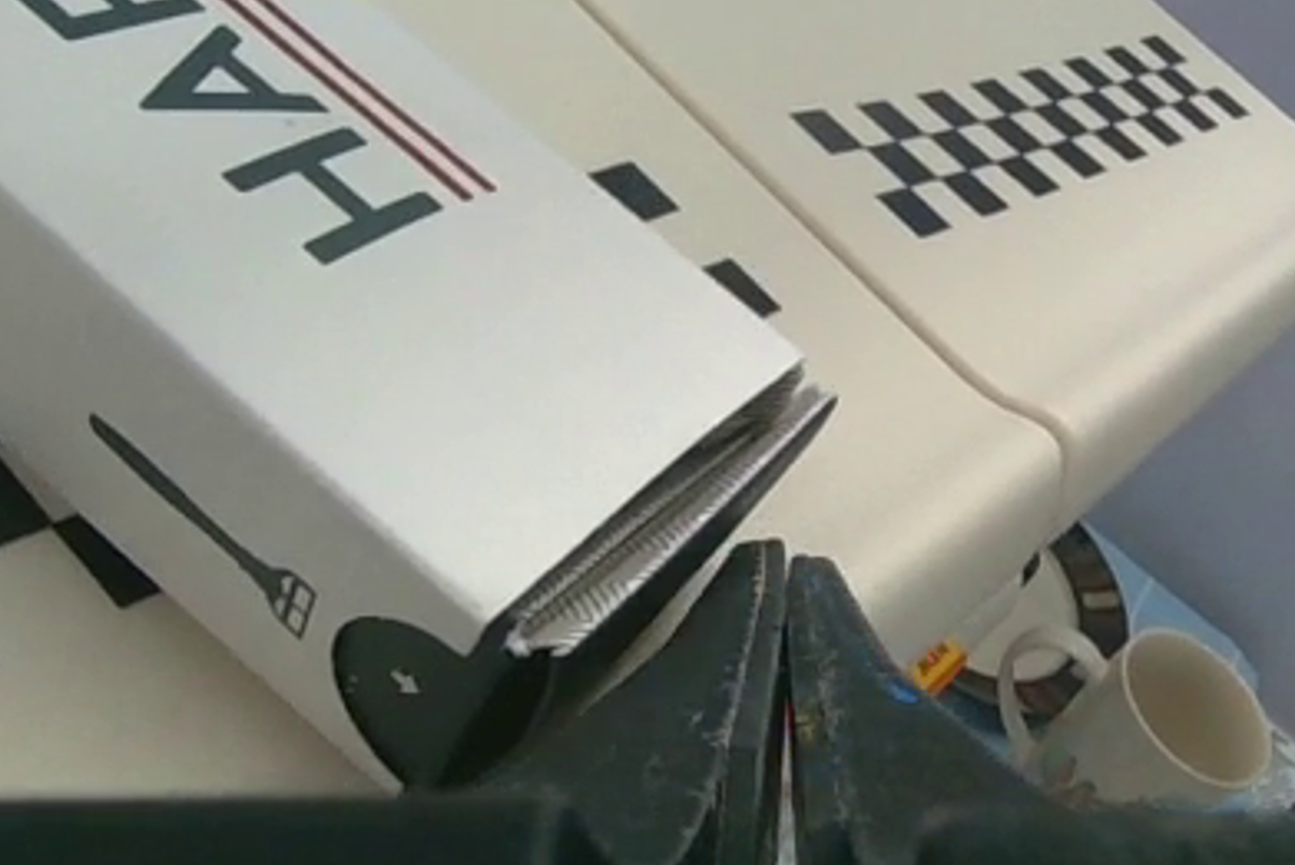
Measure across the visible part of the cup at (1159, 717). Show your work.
Actual span ≈ 15.4 cm
Opposite edges: (1000, 713), (1265, 721)
Span in pixels = √((1265 − 1000)² + (721 − 713)²) = 265 px
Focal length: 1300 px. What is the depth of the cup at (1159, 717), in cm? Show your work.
Depth = focal length × actual span / span in pixels = 1300 × 15.4 / 265 = 75.5 cm
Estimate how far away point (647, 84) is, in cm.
23.5
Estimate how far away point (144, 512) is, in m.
0.118
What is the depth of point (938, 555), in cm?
18.3
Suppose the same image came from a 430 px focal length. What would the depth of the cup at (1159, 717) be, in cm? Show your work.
Depth = focal length × actual span / span in pixels = 430 × 15.4 / 265 = 25.0 cm
